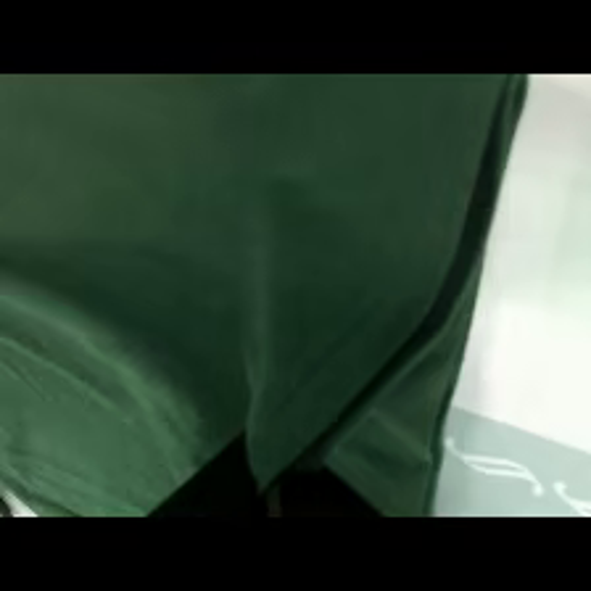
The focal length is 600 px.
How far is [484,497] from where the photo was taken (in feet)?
0.749

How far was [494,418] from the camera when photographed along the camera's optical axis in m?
0.207

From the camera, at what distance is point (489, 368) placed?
0.198 metres

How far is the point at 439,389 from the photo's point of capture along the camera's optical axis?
213mm

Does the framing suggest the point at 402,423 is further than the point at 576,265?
Yes

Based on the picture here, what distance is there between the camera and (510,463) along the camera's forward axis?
21.3 cm

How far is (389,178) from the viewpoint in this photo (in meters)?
0.186

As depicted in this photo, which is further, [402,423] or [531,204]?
[402,423]

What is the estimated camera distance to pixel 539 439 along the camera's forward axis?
20.1 centimetres

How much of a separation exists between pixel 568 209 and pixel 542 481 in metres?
0.099

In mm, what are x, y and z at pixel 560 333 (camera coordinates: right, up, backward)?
(89, -2, -178)

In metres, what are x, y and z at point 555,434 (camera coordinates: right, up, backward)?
(0.097, -0.034, -0.197)

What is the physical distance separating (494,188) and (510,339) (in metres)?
0.048

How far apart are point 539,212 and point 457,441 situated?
94 millimetres

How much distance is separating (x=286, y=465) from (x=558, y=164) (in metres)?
0.105

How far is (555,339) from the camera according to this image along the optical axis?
0.590 ft

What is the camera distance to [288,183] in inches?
8.05

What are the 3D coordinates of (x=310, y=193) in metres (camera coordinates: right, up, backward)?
(0.018, 0.045, -0.203)

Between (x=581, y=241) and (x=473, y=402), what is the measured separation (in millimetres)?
69

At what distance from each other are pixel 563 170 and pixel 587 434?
0.280 feet
